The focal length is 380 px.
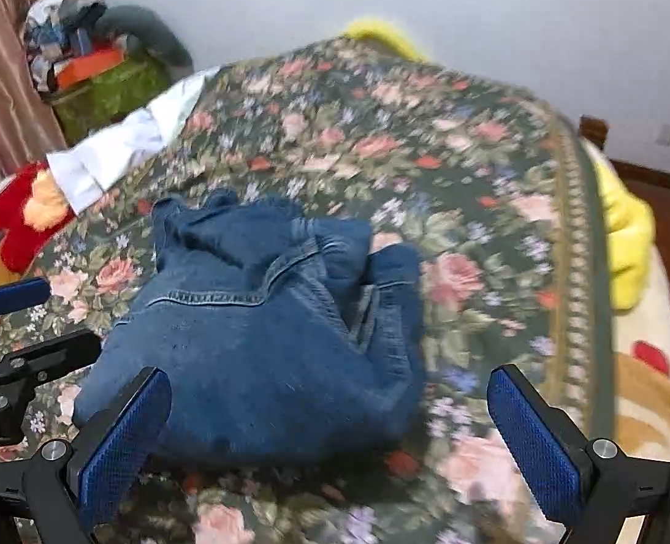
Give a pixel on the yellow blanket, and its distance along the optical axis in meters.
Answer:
(625, 243), 0.328 meters

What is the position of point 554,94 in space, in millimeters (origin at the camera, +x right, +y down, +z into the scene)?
(861, -680, 1169)

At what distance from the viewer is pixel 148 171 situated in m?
0.570

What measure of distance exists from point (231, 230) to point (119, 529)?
25.4 cm

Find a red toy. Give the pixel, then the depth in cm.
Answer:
(24, 219), 52.9 cm

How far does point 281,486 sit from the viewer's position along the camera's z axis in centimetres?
22.1

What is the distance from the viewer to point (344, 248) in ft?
0.874

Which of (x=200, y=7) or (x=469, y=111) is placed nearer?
(x=469, y=111)

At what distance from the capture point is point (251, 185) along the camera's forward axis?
0.454 metres

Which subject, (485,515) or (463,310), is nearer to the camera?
(485,515)

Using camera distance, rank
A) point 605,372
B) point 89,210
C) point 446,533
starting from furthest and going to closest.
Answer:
point 89,210
point 605,372
point 446,533

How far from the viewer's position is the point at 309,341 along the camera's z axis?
21.1 centimetres

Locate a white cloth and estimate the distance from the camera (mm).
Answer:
(129,145), 648 mm

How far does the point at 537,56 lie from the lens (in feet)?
3.558

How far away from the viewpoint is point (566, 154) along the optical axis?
1.418 ft

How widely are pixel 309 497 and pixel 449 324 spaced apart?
172 millimetres

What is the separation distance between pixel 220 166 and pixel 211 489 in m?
0.444

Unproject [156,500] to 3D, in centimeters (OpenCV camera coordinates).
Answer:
(-13.1, 17.0, 21.8)

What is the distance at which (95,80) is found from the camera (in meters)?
1.178

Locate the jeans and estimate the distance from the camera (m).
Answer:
(263, 335), 0.216 m

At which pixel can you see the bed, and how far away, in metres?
(478, 188), 0.390 metres

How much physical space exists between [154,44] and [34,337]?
60.09 inches
